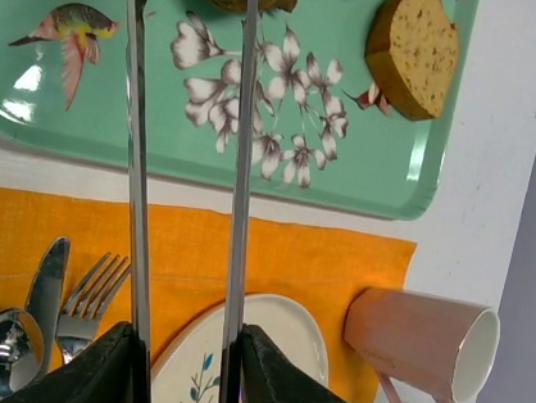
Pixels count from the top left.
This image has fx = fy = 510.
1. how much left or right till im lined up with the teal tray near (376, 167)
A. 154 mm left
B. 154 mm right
B
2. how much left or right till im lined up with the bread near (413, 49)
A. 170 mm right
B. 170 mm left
A
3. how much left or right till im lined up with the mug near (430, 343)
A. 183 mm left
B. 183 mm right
B
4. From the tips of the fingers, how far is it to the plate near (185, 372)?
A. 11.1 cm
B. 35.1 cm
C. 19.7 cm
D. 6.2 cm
C
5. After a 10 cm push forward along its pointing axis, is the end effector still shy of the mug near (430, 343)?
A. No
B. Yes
B
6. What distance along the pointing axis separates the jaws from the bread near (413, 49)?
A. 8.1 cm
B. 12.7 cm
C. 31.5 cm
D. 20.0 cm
C
